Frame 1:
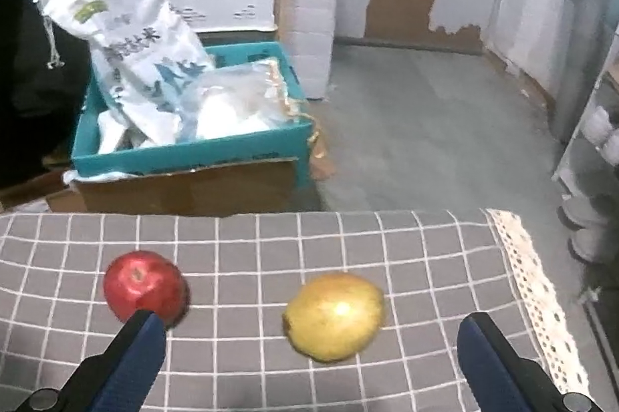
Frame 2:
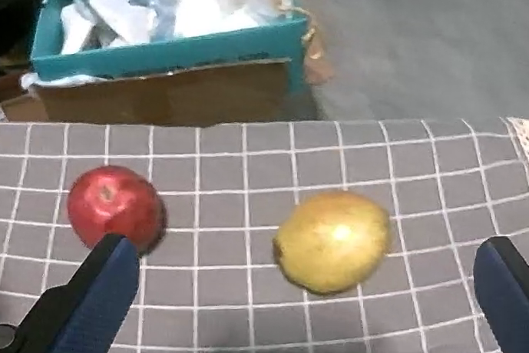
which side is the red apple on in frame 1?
left
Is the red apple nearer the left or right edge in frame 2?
left
